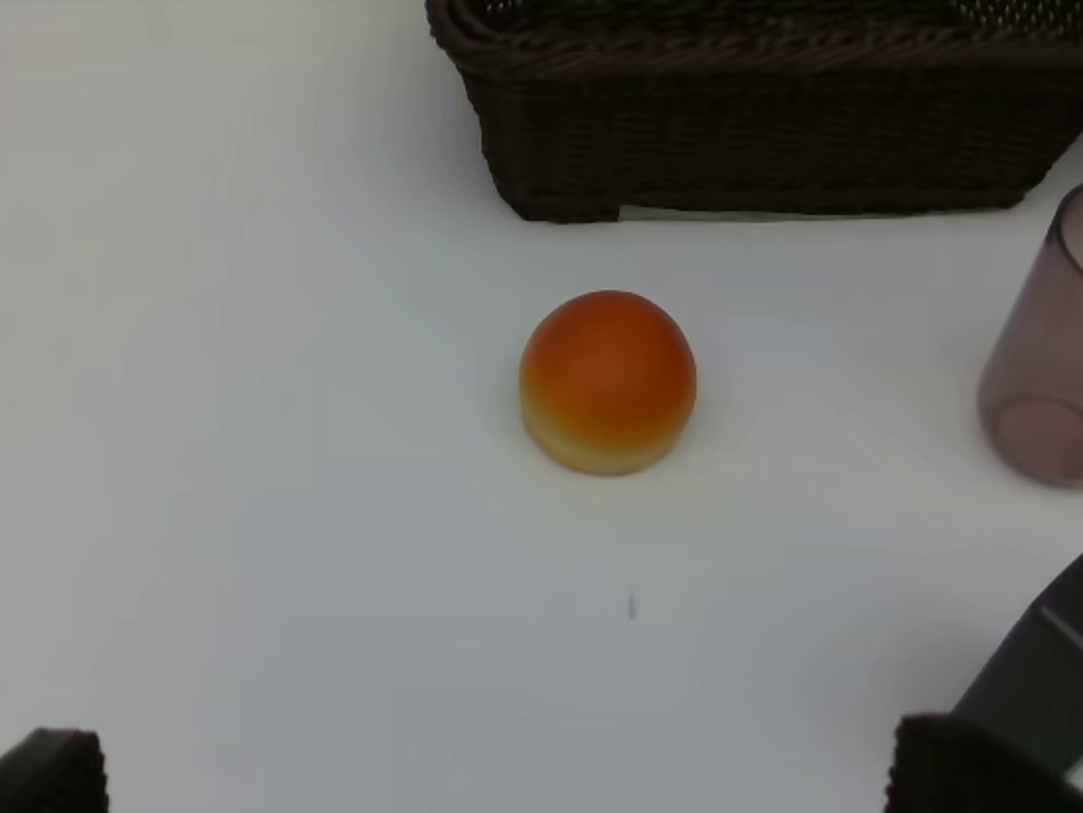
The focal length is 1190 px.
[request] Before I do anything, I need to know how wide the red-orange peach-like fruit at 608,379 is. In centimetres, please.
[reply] 6.4
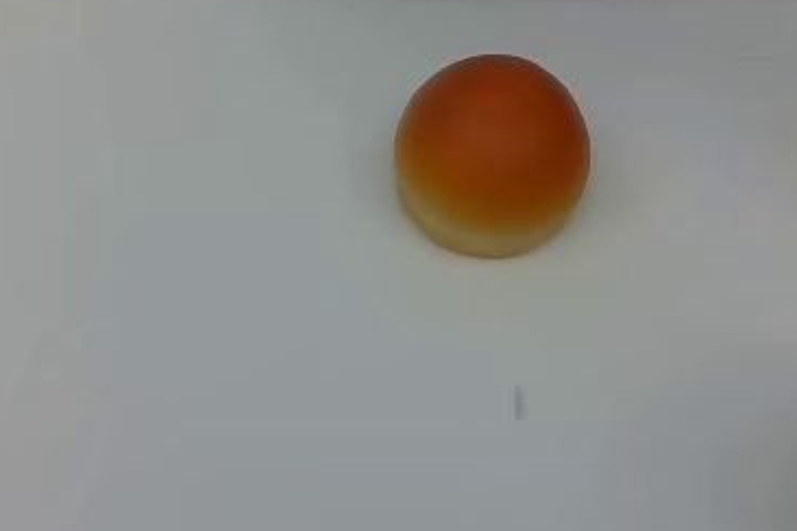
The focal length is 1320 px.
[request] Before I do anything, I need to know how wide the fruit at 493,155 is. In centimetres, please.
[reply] 6.4
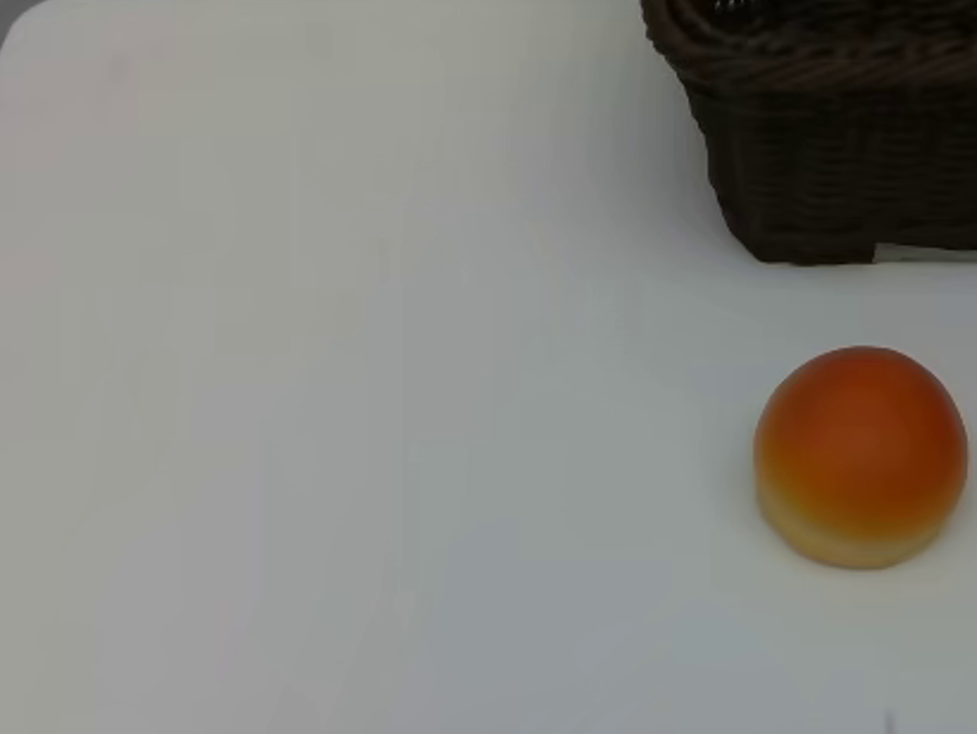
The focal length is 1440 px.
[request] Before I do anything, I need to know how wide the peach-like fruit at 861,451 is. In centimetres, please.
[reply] 6.4
